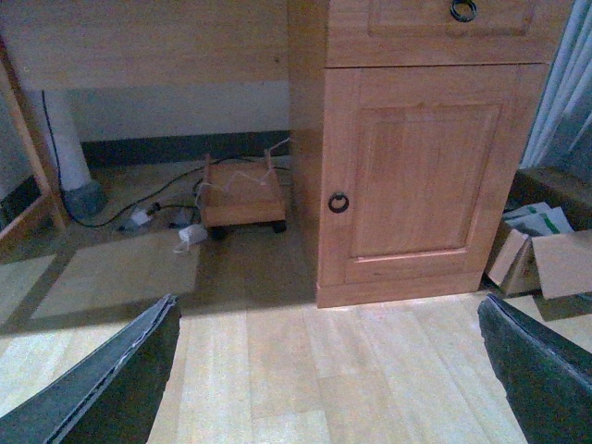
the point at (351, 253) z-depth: 0.804 metres.
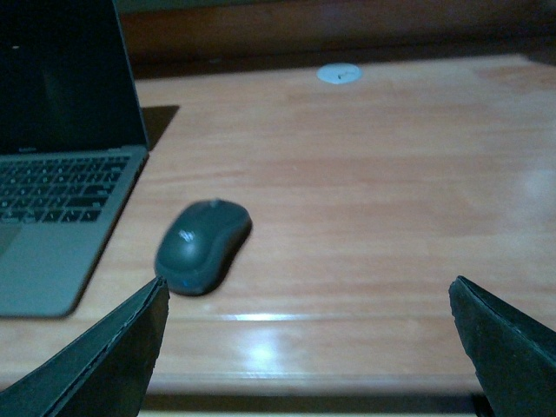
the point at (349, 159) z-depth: 0.380 metres.
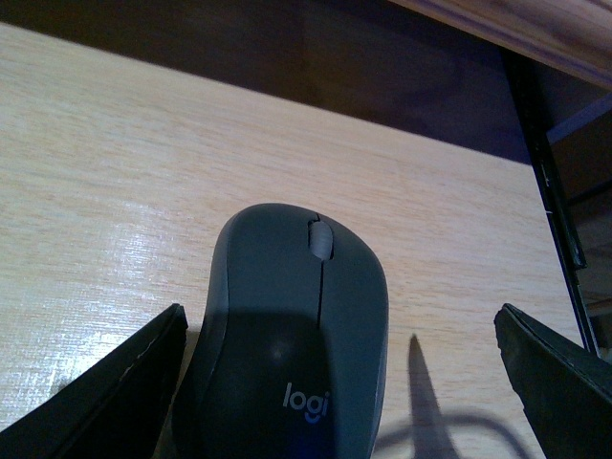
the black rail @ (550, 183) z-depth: 0.216 metres.
